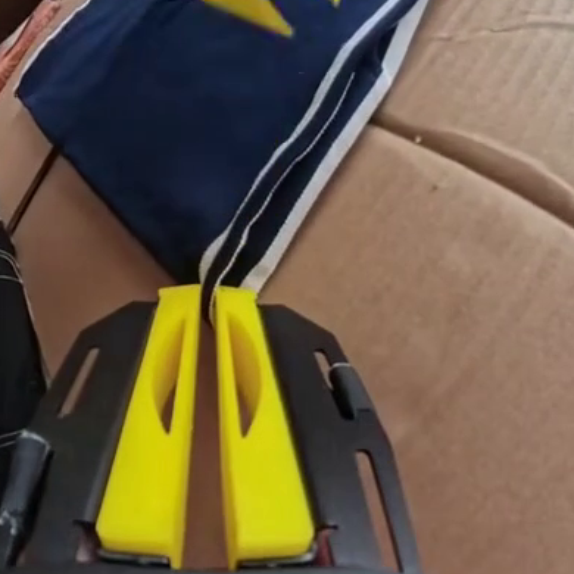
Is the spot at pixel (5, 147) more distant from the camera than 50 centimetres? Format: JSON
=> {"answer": true}
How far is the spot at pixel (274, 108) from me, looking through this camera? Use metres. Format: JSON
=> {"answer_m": 0.359}
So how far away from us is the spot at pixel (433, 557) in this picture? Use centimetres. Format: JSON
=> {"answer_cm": 21.1}
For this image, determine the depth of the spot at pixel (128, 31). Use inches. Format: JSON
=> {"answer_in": 24.1}
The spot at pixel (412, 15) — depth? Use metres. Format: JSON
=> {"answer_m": 0.317}
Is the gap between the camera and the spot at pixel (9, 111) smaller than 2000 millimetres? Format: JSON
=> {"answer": true}
